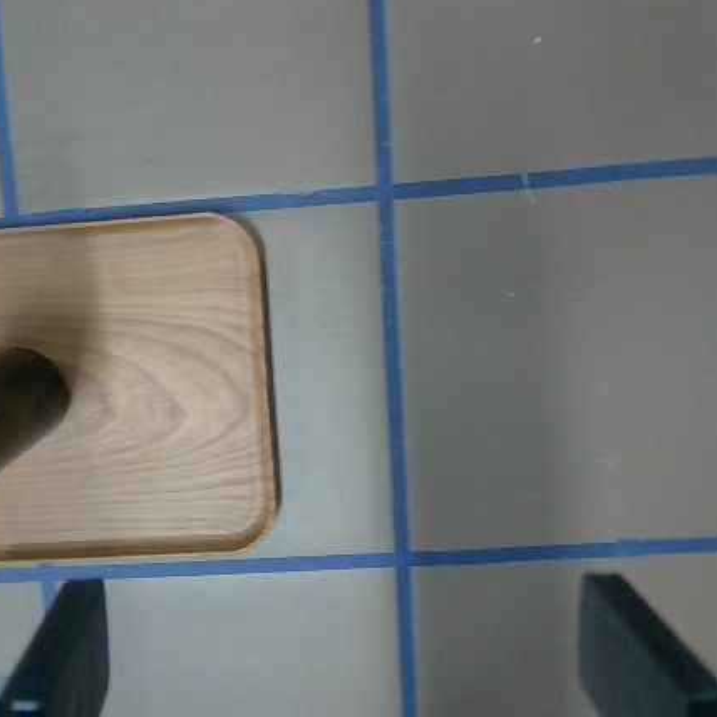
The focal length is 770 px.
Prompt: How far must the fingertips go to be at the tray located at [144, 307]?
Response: about 36.3 centimetres

